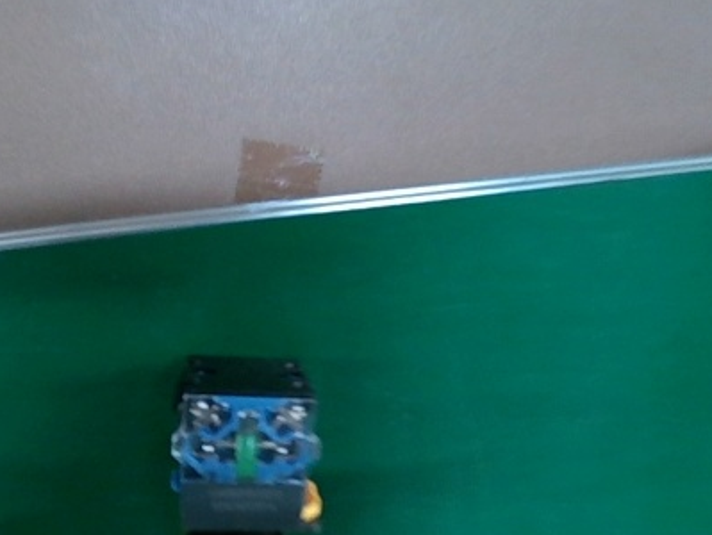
Of the belt located at (566,361) and the surface at (671,43), which is a longer way from the camera? Use a full sentence. Comparing the surface at (671,43) and the belt located at (566,361), the more distant object is the surface at (671,43).
Of the surface at (65,131) and the yellow-capped button located at (243,512), which is a longer way from the camera? Use a full sentence. Comparing the yellow-capped button located at (243,512) and the surface at (65,131), the more distant object is the surface at (65,131).
Of the surface at (518,102) and the surface at (307,405), which is a longer way from the camera? Use a full sentence. Comparing the surface at (307,405) and the surface at (518,102), the more distant object is the surface at (518,102).
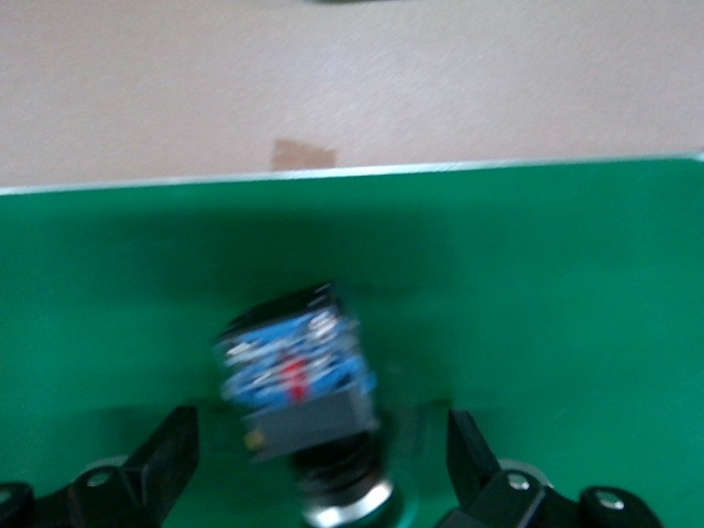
Of the surface at (309,340) and the surface at (520,96), which is a longer way from the camera? Use a full sentence. Comparing the surface at (520,96) and the surface at (309,340), the more distant object is the surface at (520,96).
Of the surface at (111,140) and the button located at (298,377), which is a longer way from the camera? Use a full sentence. Comparing the button located at (298,377) and the surface at (111,140), the more distant object is the surface at (111,140).
Of the surface at (684,312) and the surface at (57,89), which is a longer way from the camera? Use a full sentence. Comparing the surface at (57,89) and the surface at (684,312), the more distant object is the surface at (57,89).
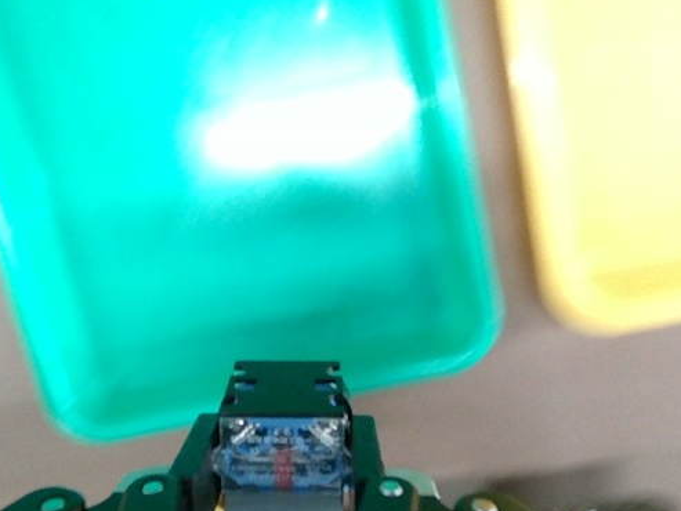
Of the surface at (53,434) and the yellow-capped push-button located at (281,473), which is a longer way from the camera? Use a full sentence. Comparing the yellow-capped push-button located at (281,473) and the surface at (53,434), the more distant object is the surface at (53,434).
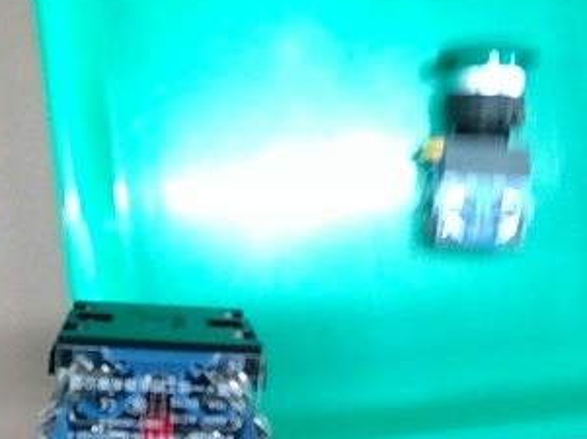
Of the surface at (20,412) and the button located at (153,432), which is a longer way from the camera? Use a full sentence. Comparing the button located at (153,432) and the surface at (20,412), the more distant object is the surface at (20,412).
